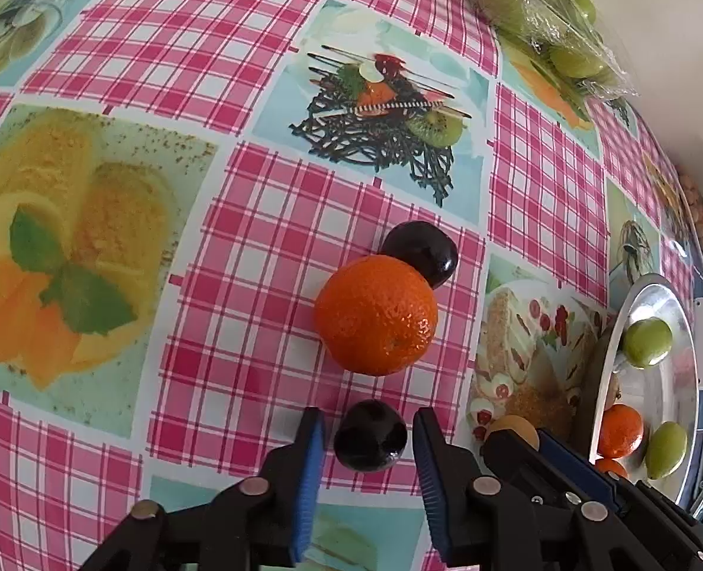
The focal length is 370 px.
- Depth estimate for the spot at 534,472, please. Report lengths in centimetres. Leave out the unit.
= 10.9
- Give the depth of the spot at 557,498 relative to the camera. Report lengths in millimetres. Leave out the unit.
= 93
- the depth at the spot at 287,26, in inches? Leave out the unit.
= 6.0
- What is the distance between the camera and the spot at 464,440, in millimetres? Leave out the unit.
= 147
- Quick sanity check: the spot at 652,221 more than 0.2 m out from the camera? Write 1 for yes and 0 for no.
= 1
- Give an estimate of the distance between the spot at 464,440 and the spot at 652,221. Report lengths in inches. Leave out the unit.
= 12.4
